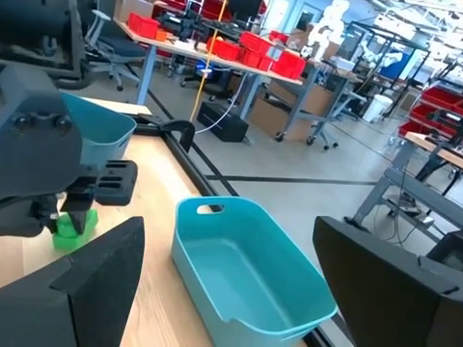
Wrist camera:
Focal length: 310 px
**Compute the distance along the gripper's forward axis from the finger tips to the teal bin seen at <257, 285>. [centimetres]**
24.8

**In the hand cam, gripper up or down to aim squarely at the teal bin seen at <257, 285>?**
down

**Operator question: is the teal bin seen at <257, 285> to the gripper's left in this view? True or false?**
false

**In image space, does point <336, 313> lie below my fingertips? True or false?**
true

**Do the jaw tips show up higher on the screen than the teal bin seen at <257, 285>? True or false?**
true

